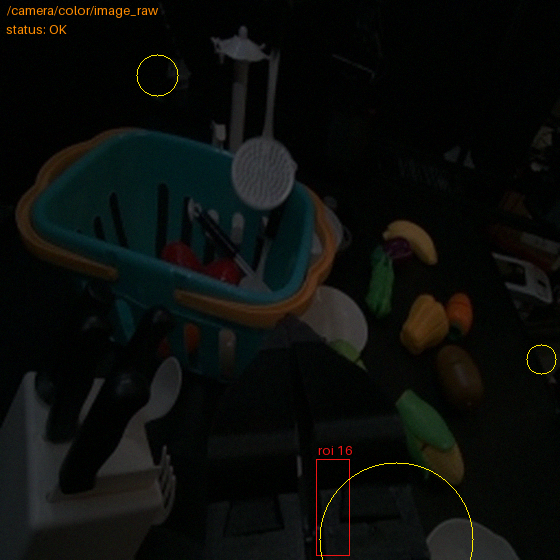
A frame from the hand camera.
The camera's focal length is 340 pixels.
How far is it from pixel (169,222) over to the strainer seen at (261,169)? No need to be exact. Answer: 148 mm
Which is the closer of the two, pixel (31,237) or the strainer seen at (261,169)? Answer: pixel (31,237)
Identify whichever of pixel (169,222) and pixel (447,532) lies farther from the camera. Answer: pixel (169,222)
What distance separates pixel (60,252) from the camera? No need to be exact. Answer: 315 mm
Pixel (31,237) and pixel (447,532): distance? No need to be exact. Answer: 444 mm
